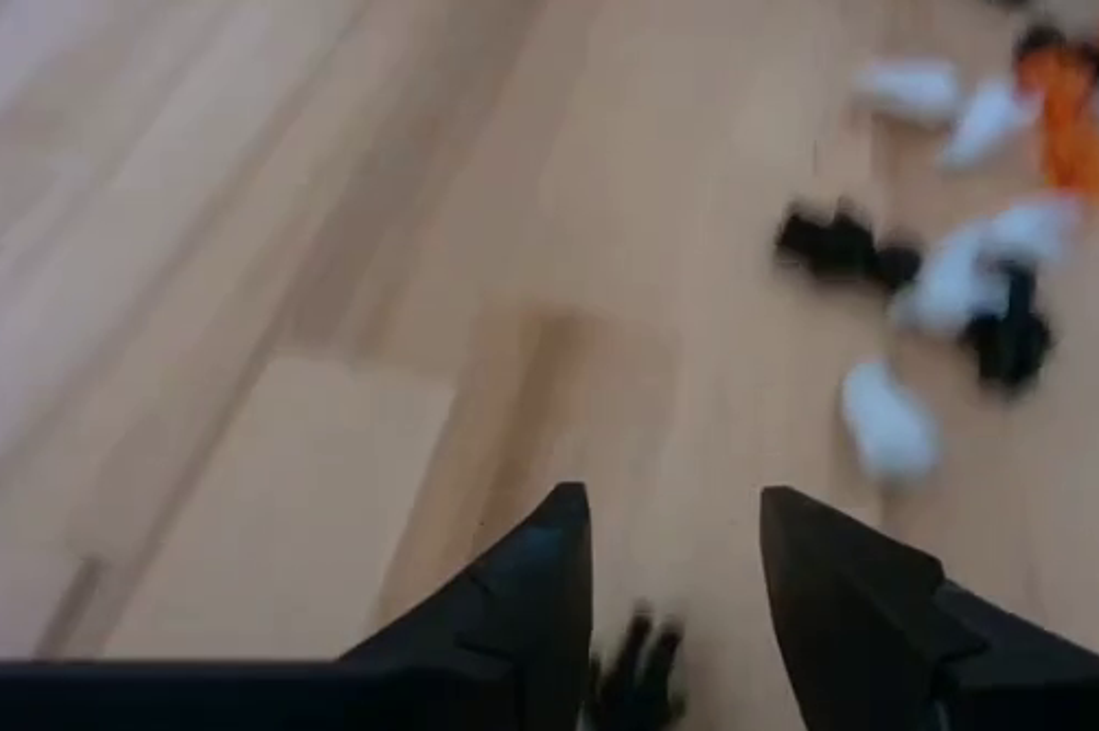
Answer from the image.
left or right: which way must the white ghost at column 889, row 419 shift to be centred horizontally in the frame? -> left
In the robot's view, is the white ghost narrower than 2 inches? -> yes
